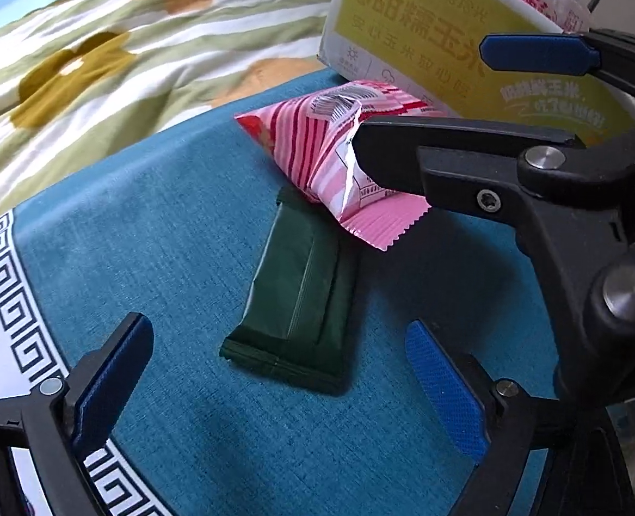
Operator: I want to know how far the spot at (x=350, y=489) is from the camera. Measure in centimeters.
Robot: 12.1 cm
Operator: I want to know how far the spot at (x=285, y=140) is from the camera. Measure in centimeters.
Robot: 15.5 cm
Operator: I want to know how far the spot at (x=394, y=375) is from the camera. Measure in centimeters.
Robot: 14.9 cm
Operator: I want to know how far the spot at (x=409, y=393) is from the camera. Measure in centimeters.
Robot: 14.6 cm
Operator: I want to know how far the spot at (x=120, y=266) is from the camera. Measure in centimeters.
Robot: 13.9 cm
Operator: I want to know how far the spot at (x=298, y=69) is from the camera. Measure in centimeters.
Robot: 52.5 cm
